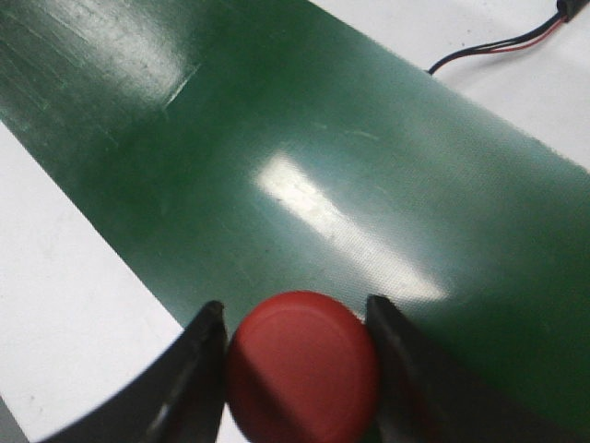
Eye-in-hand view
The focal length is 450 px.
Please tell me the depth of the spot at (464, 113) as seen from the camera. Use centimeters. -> about 18 centimeters
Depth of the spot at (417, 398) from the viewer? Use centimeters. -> about 7 centimeters
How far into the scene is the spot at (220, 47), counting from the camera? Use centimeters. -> about 22 centimeters
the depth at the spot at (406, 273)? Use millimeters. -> about 173 millimeters
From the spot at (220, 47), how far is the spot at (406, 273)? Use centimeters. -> about 14 centimeters
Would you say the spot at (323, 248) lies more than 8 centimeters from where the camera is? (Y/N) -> Y
